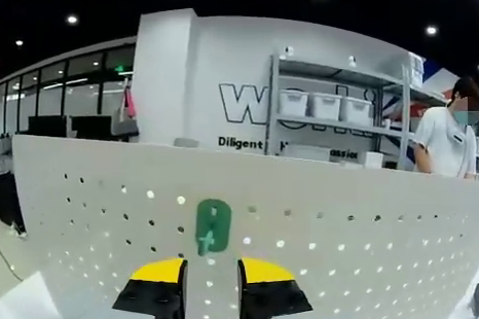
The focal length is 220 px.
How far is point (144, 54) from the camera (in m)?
2.37
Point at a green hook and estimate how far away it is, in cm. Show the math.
Position in the image: (212, 225)
Edges: (195, 227), (230, 227)
Apparent span = 230 - 195 = 35 px
Actual span ≈ 2.7 cm
Distance = focal length × actual span / apparent span = 220 × 2.7 / 35 = 17.0 cm
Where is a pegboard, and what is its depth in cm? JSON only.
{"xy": [311, 244], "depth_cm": 14.3}
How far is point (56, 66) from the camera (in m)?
3.46
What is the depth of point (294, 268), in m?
0.15
